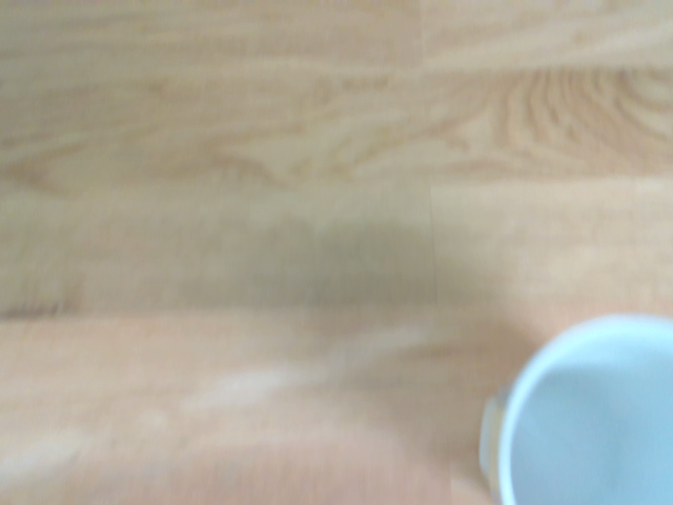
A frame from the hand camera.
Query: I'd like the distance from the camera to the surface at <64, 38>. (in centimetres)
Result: Around 28.0 cm.
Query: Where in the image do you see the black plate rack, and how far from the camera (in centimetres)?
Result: I can't find the black plate rack in this picture.
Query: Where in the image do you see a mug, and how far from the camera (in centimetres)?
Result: <594, 426>, 24.2 cm
